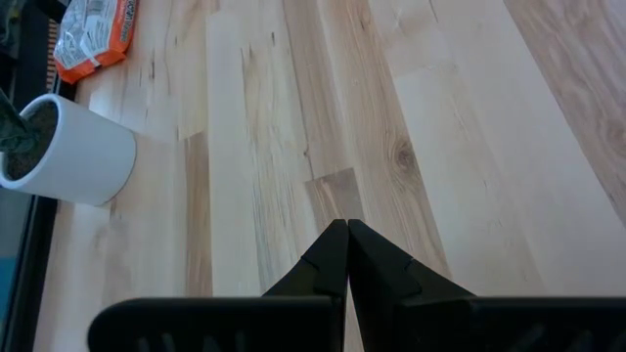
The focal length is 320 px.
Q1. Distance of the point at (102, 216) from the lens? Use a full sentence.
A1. The range from the camera to the point at (102, 216) is 0.342 m.

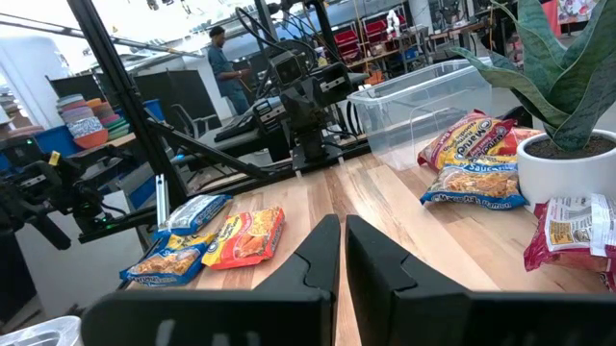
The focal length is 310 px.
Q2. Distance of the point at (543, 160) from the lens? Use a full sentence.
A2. The range from the camera to the point at (543, 160) is 0.351 m.

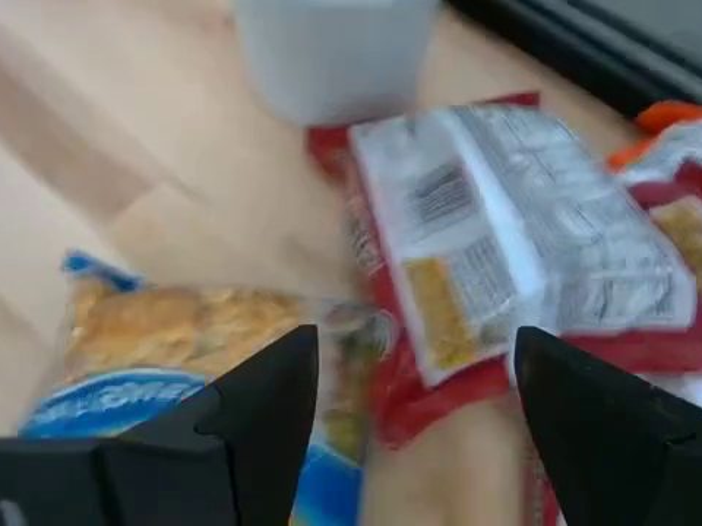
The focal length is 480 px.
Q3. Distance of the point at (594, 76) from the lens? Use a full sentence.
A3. The range from the camera to the point at (594, 76) is 0.254 m.

